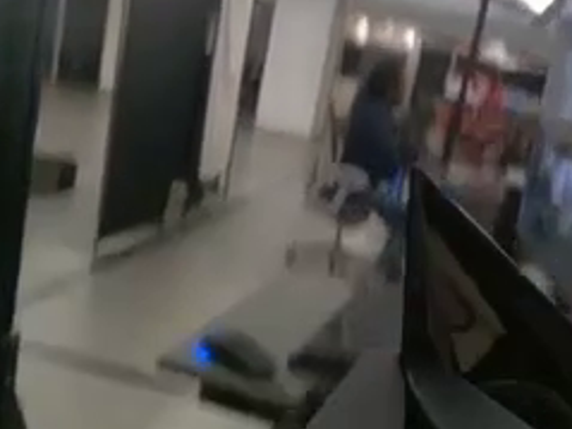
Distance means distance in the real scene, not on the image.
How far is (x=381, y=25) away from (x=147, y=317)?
245.6 centimetres

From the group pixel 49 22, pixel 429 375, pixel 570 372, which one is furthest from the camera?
pixel 49 22

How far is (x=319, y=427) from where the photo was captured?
7.9 cm

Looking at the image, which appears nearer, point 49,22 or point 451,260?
point 451,260

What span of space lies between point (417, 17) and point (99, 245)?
7.822ft

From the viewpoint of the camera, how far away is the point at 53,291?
376.0 centimetres

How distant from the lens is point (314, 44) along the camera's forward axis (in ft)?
16.48

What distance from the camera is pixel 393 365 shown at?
99mm

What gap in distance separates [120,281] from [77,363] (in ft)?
3.12

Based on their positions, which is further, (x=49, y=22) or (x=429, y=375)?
(x=49, y=22)

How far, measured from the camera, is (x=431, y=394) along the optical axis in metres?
0.09

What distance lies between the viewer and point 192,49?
463.6 cm

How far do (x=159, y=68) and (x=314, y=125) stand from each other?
1141 millimetres

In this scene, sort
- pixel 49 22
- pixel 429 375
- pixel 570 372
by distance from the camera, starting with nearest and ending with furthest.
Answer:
pixel 429 375, pixel 570 372, pixel 49 22

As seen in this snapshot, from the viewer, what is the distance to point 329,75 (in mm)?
5035

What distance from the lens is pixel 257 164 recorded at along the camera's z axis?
517.7 cm

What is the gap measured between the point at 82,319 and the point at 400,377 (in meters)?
3.52

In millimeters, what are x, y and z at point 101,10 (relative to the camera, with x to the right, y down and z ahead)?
(-1171, -1294, 5087)

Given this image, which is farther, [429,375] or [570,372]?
[570,372]

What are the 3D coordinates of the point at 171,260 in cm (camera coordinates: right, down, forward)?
(-64.5, 26.3, 444.1)

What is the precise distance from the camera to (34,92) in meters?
0.44

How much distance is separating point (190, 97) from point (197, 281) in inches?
46.87

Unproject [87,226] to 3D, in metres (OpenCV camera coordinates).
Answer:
(-1.212, 0.079, 4.838)
